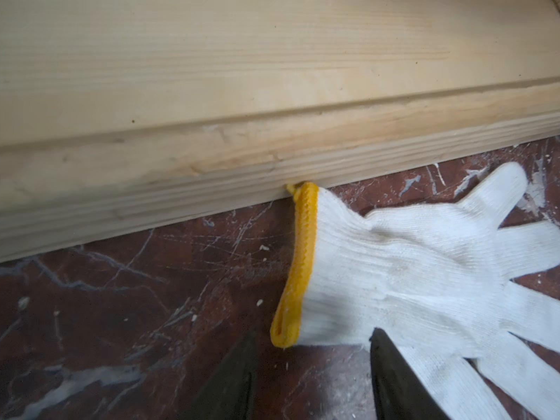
1. What's the depth to the yellow cuff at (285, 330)?
Close to 10.4 cm.
2. What direction, left or right, puts the gripper in line with the yellow cuff?
Left, that's it.
